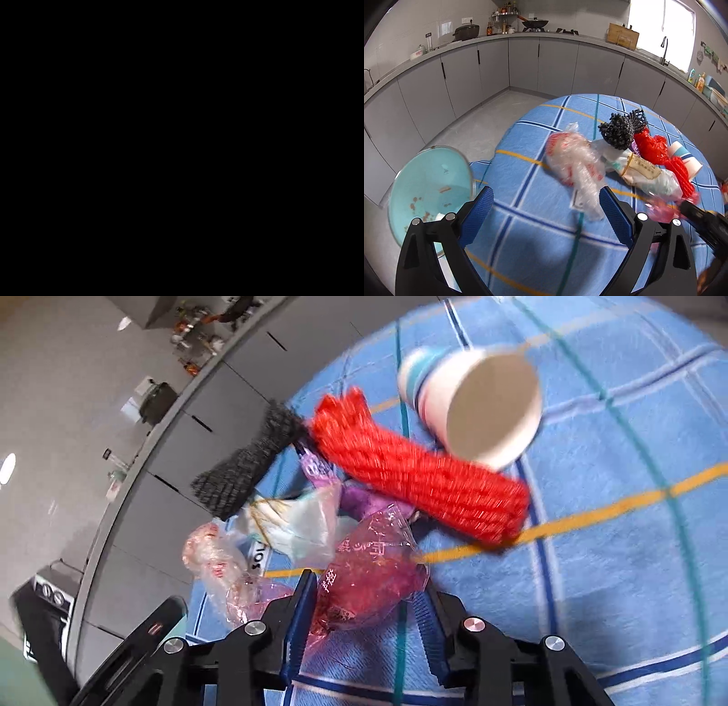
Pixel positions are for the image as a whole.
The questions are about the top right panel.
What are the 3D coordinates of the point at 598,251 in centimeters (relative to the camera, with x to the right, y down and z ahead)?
(5.9, 11.5, 12.0)

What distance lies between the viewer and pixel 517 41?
1177 mm

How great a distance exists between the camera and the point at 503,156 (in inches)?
7.95

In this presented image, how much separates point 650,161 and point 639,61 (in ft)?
3.854

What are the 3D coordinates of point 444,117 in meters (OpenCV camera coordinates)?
(-0.898, -0.286, 0.986)

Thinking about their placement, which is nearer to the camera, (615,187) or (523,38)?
(615,187)

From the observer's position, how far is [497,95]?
5.030 ft

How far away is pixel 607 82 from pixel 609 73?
0.096 m

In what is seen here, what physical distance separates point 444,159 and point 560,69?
1.347m

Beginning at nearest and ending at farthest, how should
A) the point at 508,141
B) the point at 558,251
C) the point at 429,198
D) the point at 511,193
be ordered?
the point at 558,251 < the point at 511,193 < the point at 508,141 < the point at 429,198

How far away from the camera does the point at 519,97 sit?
161.0 centimetres

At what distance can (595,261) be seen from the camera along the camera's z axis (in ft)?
0.362

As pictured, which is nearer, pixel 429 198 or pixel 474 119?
pixel 429 198

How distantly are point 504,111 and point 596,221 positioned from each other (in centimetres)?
140.9

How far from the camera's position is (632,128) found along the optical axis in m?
0.162

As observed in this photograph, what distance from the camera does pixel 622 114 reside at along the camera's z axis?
0.320m

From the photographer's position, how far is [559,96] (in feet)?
4.846
